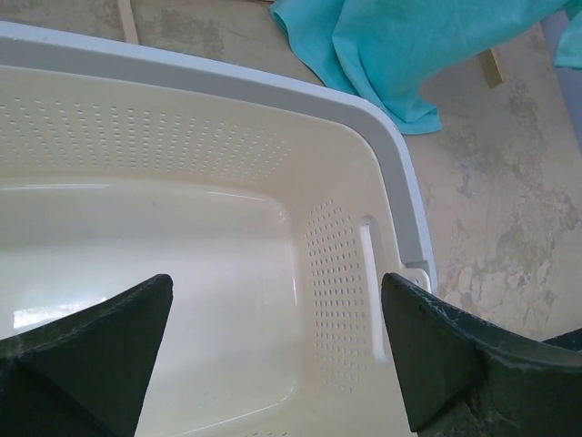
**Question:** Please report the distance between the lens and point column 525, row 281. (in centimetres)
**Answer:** Approx. 55.8 cm.

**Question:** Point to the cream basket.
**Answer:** column 273, row 82

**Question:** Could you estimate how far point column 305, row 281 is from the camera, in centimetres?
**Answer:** Approx. 38.7 cm.

